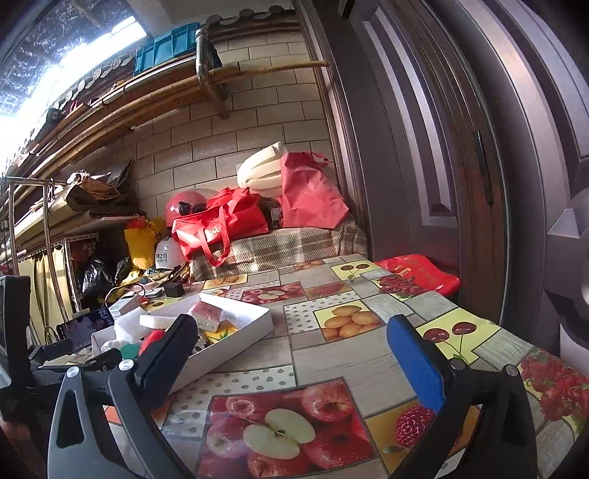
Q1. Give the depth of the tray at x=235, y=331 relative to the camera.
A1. 0.342 meters

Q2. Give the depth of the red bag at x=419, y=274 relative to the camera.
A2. 0.715 meters

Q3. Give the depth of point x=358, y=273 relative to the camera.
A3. 0.611 meters

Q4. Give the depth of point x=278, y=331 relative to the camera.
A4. 0.389 meters

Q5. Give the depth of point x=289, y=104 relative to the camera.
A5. 1.161 meters

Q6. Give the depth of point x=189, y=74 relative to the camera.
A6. 0.726 meters

